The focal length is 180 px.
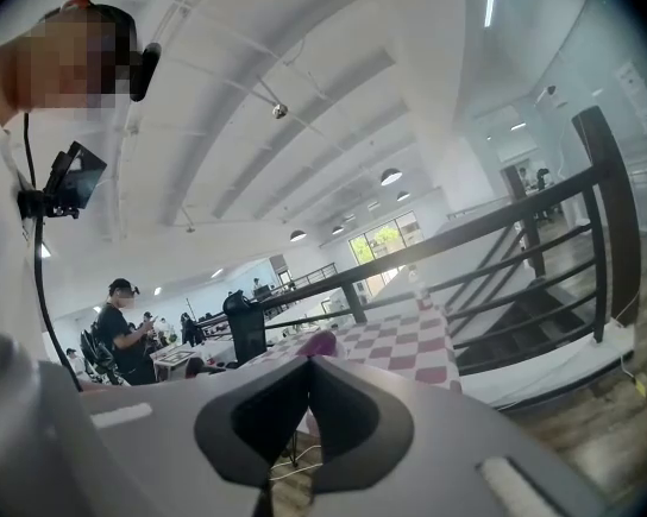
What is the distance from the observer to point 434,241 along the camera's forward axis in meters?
0.802

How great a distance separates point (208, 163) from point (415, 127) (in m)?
5.311

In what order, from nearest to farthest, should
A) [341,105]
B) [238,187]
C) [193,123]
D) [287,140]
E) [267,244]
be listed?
[193,123] < [341,105] < [287,140] < [238,187] < [267,244]

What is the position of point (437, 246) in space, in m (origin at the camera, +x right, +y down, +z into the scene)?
(0.546, -0.062, 0.797)

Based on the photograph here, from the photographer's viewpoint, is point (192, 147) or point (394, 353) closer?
point (394, 353)

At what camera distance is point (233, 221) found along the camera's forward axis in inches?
208.69

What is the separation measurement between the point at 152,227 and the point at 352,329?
5.623 meters

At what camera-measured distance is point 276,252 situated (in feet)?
19.515

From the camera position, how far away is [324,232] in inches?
261.48

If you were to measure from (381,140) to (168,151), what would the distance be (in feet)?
16.524

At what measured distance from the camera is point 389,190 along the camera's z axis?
20.280 feet

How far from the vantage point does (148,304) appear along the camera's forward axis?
3668 millimetres

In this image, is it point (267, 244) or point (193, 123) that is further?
point (267, 244)

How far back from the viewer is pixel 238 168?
3807mm

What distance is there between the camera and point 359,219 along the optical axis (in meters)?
6.688

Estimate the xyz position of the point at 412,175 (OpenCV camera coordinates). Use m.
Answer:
(3.063, -2.885, 5.673)

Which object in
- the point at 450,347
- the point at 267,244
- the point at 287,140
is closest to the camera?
the point at 450,347

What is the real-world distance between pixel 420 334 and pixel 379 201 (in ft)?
21.378

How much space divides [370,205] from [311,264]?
3104mm

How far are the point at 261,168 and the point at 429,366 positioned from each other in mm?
4687

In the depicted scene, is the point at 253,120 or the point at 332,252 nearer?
the point at 253,120

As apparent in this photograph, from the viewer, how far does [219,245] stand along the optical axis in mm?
4818

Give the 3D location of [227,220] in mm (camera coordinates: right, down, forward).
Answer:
(-2965, -1225, 5138)
